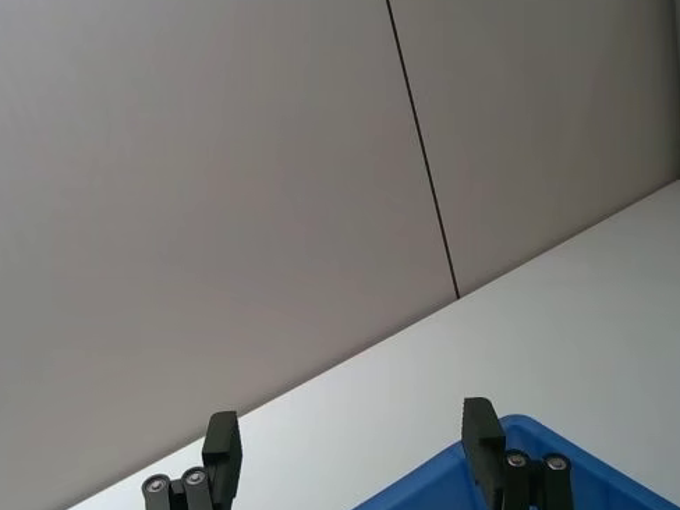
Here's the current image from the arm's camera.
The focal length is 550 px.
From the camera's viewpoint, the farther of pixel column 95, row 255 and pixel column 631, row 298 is pixel column 631, row 298.
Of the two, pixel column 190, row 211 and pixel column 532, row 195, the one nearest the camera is pixel column 190, row 211.
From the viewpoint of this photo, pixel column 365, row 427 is 0.48 m away.
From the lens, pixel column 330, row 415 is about 0.50 m away.
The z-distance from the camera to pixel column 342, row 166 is 0.56 m.
